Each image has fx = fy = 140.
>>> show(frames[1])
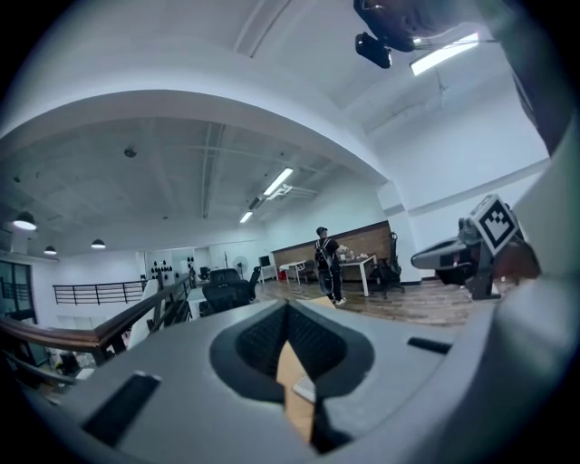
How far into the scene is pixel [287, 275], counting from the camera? ~18.3 ft
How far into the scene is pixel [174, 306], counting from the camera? ~4.4 ft
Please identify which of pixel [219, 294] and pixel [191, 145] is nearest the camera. Pixel [219, 294]
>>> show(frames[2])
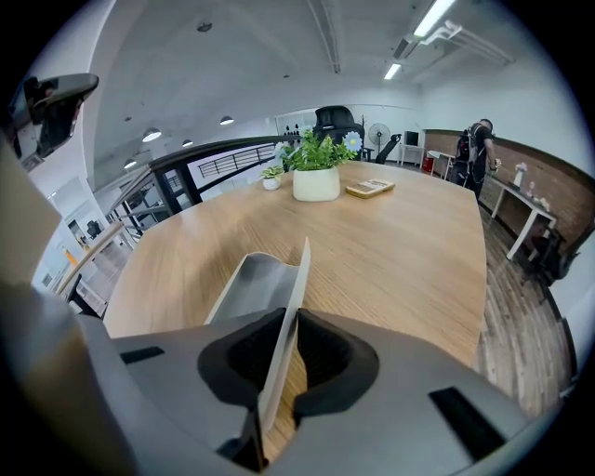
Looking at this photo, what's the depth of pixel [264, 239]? ~0.8 ft
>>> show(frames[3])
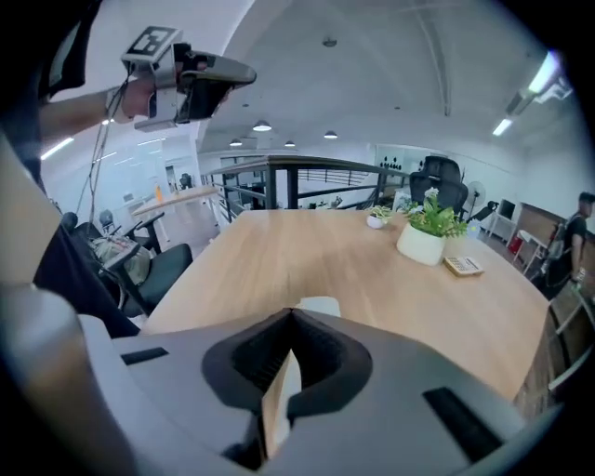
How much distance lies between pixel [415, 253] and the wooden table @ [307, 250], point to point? ~0.9 ft
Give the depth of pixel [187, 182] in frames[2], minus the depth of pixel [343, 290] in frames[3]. 1.3 ft
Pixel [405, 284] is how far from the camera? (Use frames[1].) ~7.5 ft
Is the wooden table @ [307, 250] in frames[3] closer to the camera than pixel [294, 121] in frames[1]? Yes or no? Yes
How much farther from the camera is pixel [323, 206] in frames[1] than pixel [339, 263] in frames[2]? 12.3 ft
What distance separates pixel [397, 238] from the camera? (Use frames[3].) ~1.3 ft
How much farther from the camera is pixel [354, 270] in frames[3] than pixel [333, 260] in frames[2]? 0.3 ft
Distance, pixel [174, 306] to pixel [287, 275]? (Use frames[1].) ~15.0 ft
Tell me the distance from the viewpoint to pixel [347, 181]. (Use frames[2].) ~1.5 ft
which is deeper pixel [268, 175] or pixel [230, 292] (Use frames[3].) Pixel [268, 175]
